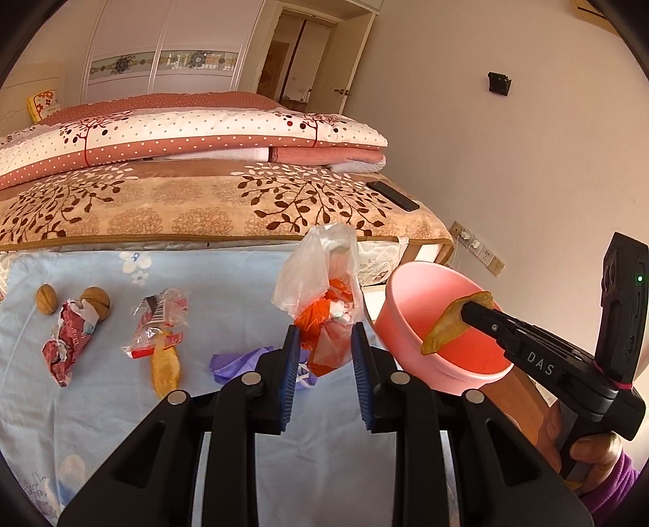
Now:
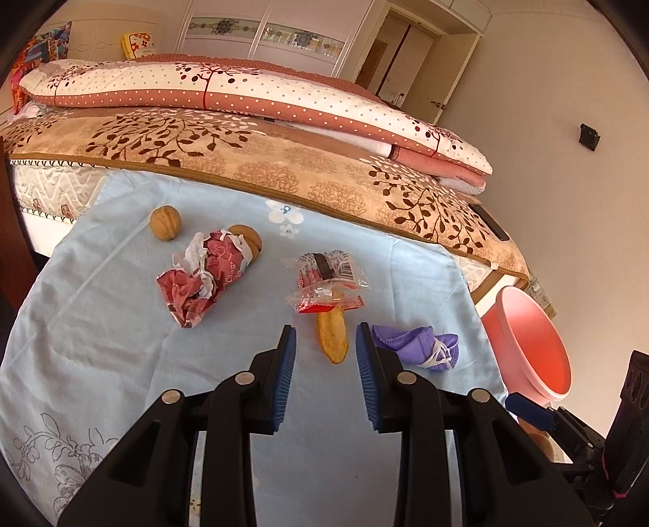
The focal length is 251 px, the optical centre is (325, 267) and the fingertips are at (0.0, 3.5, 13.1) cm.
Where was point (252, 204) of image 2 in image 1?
[108, 260]
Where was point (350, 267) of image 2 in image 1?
[164, 306]
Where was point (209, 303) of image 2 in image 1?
[67, 364]
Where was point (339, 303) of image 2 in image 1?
[157, 344]
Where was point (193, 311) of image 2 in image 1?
[60, 373]
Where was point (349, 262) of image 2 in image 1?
[164, 301]
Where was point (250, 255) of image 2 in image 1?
[94, 315]
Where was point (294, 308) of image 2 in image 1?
[129, 355]
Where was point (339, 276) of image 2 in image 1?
[152, 319]
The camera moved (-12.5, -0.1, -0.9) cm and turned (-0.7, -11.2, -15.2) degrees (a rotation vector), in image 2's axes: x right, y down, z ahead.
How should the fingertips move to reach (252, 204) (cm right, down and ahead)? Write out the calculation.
In image 1: (108, 260)
Lens distortion: too large to triangulate
Estimated depth ≈ 28.1 cm
Right of the camera ≈ -8.6 cm
Down from the camera ≈ -7.5 cm
Offset = (right, down, depth) - fingertips = (-8.6, -7.5, 28.1) - (0.0, 3.5, 13.1) = (-8.6, -11.0, 15.0) cm
Between the fingers? no
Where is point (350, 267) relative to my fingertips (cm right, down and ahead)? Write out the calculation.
In image 1: (164, 306)
Lens distortion: too large to triangulate
Estimated depth ≈ 21.1 cm
Right of the camera = (x - centre x) × depth / focal length = (350 - 325) × 21.1 / 251 = 2.1 cm
Down from the camera = (y - centre y) × depth / focal length = (267 - 267) × 21.1 / 251 = 0.0 cm
Offset = (right, down, depth) - fingertips = (2.1, 0.0, 21.1) - (0.0, 3.5, 13.1) = (2.1, -3.5, 8.0) cm
Between the fingers? no
